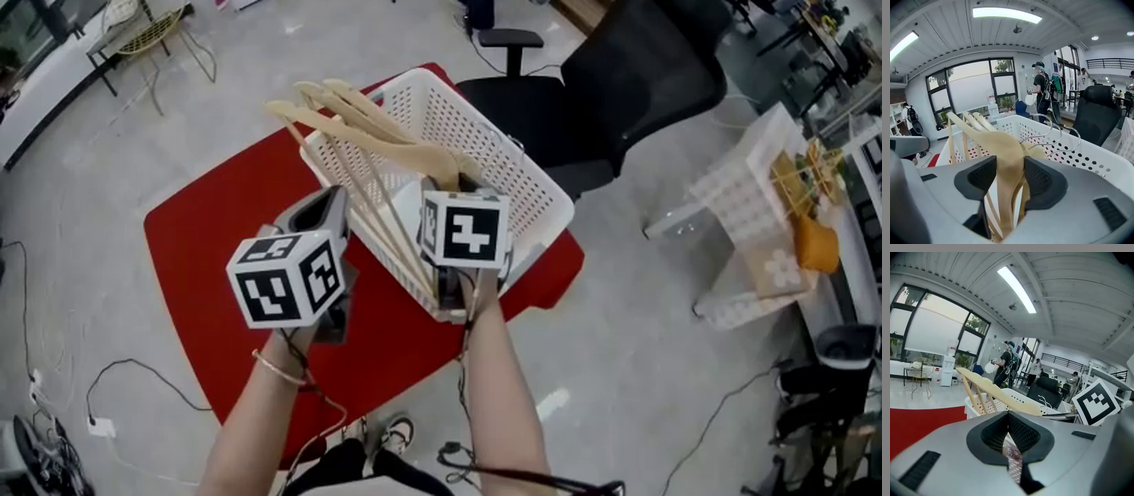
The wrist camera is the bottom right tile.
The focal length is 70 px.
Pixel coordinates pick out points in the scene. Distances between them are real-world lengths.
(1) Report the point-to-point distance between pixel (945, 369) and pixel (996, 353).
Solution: ~1.74 m
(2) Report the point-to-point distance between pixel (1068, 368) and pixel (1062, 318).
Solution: ~3.20 m
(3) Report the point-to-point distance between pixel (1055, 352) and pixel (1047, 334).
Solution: ~2.22 m
